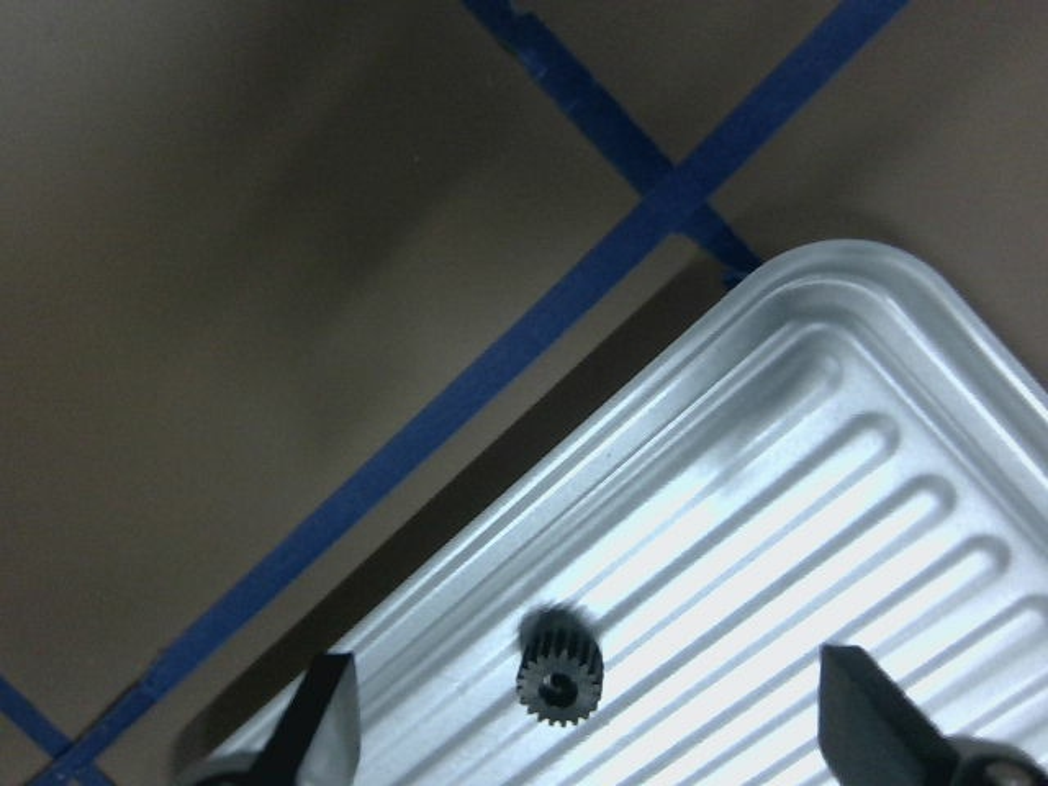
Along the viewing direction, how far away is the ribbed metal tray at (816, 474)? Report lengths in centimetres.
18.2
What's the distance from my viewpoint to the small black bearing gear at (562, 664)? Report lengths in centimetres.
18.7
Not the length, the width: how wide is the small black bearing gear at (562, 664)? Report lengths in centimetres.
2.0
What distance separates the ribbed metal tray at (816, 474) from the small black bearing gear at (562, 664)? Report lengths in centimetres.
7.7
